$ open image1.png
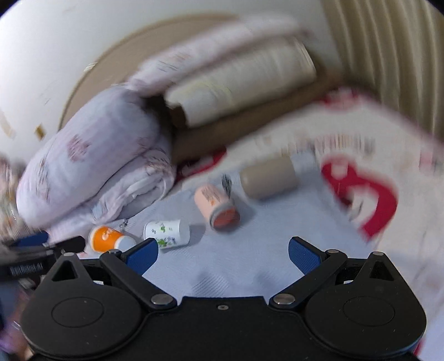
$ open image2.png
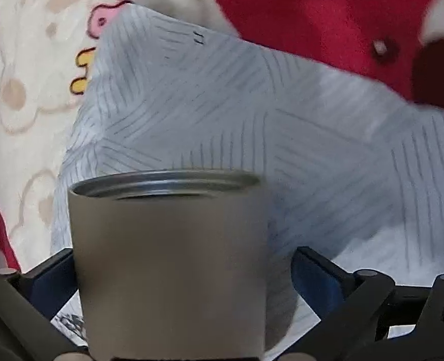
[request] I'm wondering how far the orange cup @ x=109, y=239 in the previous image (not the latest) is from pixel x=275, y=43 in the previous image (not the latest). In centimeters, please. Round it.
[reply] ~71 cm
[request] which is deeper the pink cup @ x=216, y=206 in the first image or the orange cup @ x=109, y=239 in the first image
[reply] the orange cup
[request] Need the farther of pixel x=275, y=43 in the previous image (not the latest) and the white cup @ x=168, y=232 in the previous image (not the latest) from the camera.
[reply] pixel x=275, y=43 in the previous image (not the latest)
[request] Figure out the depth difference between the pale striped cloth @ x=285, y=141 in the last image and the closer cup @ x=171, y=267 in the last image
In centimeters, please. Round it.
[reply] ~7 cm
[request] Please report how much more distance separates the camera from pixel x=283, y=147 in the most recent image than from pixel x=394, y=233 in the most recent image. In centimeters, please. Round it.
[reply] ~3 cm
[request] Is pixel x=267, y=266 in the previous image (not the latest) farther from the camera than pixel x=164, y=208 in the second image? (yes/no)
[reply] yes
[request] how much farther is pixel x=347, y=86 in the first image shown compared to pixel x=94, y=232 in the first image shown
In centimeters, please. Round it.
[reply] ~15 cm
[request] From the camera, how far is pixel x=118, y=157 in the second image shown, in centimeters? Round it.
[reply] ~21 cm
